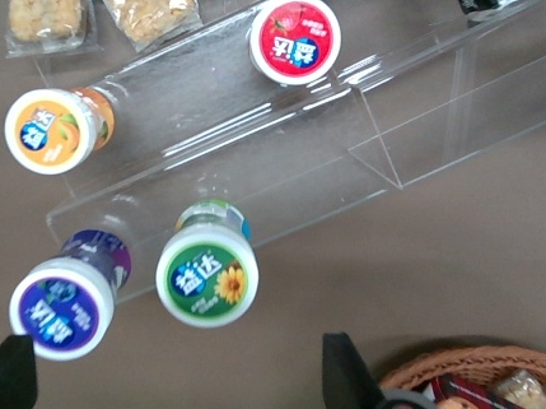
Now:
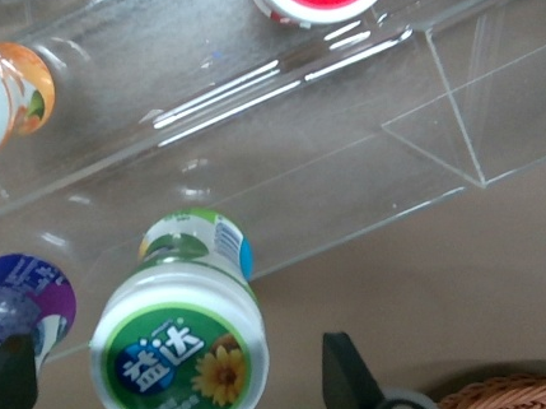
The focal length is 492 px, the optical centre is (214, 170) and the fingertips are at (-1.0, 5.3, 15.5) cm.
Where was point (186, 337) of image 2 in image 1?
[212, 261]
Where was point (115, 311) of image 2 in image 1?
[171, 248]
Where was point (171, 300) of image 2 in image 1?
[203, 240]
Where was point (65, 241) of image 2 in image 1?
[125, 221]
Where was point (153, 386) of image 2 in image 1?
[192, 291]
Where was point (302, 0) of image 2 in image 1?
[281, 71]
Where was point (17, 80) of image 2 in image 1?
[96, 115]
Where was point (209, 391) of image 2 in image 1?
[224, 294]
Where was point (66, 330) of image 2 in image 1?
[126, 278]
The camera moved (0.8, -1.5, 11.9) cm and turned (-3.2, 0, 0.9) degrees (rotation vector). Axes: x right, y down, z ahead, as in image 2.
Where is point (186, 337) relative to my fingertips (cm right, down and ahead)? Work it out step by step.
Same point in image 1: (212, 261)
Lens distortion: small
Corrected for the turn = (212, 261) rotated by (3.2, 0, -0.9) degrees = (213, 233)
Shift in y = 233 − 337 = -104 px
Pixels from centre = 233 − 170 = 63 px
Depth = (focal length × move down − pixels from centre × move ahead) ÷ shift = (492 × (-1.5) − 63 × 11.9) ÷ (-104) = (-738 − 749.7) ÷ (-104) = -1487.7 ÷ (-104) = 14.3 cm
Right of the camera = (x − centre x) × depth ÷ focal length = (186 − 214) × 14.3 ÷ 492 = -0.8 cm
Down from the camera = (y − centre y) × depth ÷ focal length = (337 − 170) × 14.3 ÷ 492 = 4.9 cm
Offset = (right, down, depth) − fingertips = (-0.8, 4.9, 14.3) − (-1.0, 5.3, 15.5) = (0.2, -0.4, -1.2) cm
Between the fingers? yes
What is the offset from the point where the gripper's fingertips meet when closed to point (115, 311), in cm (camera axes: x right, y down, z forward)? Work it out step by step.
Same point in image 1: (171, 248)
Lens distortion: small
Corrected for the turn = (171, 248) rotated by (3.2, 0, -0.9) degrees = (172, 221)
Shift in y = 221 − 311 = -90 px
Pixels from centre = 221 − 170 = 51 px
Depth = (focal length × move down − pixels from centre × move ahead) ÷ shift = (492 × (-1.5) − 51 × 11.9) ÷ (-90) = (-738 − 606.9) ÷ (-90) = -1344.9 ÷ (-90) = 14.9 cm
Right of the camera = (x − centre x) × depth ÷ focal length = (115 − 214) × 14.9 ÷ 492 = -3.0 cm
Down from the camera = (y − centre y) × depth ÷ focal length = (311 − 170) × 14.9 ÷ 492 = 4.3 cm
Offset = (right, down, depth) − fingertips = (-3.0, 4.3, 14.9) − (-1.0, 5.3, 15.5) = (-2.0, -1.0, -0.6) cm
Between the fingers? maybe
